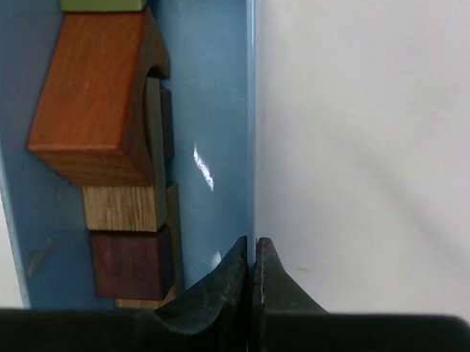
L/R of the reddish-brown block located at [133, 263] w.r.t. gripper: Left.
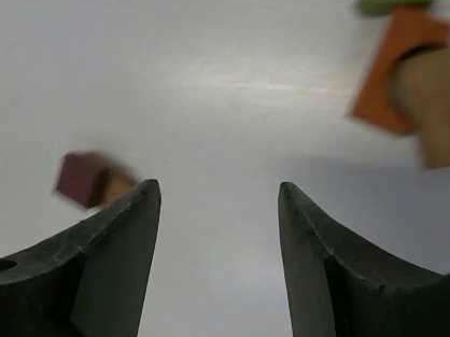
L/R of the brown wood block located at [435, 87] w.r.t. gripper: Right.
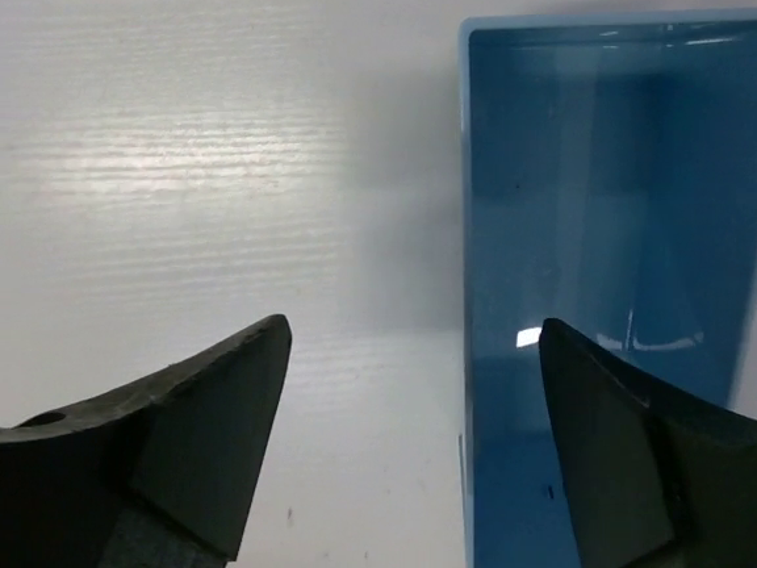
L/R of the shared blue tray located at [626, 134] w.r.t. gripper: Right.
